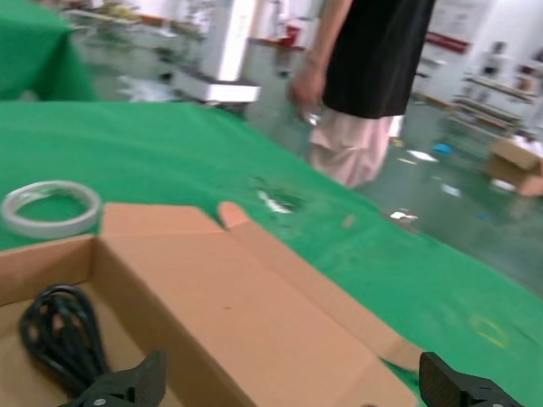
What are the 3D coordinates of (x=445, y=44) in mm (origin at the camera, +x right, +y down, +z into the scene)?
(2364, -2157, 4801)

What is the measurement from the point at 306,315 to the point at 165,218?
18.8 cm

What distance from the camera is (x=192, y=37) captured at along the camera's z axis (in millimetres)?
4508

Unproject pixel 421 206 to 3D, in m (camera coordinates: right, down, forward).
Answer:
(1.100, 0.020, 2.588)

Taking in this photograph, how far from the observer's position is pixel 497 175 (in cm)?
360.9

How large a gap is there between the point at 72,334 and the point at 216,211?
268mm

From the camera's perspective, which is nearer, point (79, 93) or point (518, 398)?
point (518, 398)

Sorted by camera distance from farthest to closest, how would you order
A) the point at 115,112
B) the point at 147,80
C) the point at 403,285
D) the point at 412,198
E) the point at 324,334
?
the point at 147,80 → the point at 412,198 → the point at 115,112 → the point at 403,285 → the point at 324,334

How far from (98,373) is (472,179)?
388.0cm

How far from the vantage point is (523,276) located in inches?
83.85

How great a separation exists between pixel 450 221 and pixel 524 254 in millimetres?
519

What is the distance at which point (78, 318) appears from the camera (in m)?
0.265

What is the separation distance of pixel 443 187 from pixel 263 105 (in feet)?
5.815

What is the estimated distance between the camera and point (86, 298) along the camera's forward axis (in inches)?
10.75

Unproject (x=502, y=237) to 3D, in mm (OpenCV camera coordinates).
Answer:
(1653, 246, 2511)

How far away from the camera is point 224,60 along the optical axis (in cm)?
281.3

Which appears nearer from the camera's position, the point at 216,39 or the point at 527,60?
the point at 216,39

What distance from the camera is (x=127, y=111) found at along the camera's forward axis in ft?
2.381

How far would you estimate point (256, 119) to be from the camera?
3003 millimetres

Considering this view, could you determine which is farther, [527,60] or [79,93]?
[527,60]

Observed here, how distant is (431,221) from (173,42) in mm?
3898

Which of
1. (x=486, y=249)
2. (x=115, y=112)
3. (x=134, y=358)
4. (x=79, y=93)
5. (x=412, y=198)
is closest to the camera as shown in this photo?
(x=134, y=358)

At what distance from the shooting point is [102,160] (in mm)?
532
